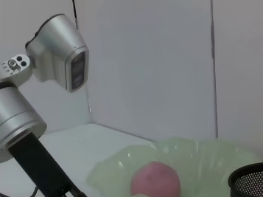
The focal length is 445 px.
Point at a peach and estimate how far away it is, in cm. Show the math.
Position in the image: (156, 182)
Edges: (134, 174), (180, 189)
Apparent span = √((180 − 134)² + (189 − 174)²) = 48 px
Physical span ≈ 6.5 cm
Depth = focal length × physical span / apparent span = 445 × 6.5 / 48 = 60.3 cm
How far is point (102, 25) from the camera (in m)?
0.852
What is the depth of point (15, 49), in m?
0.875
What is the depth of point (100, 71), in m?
0.911
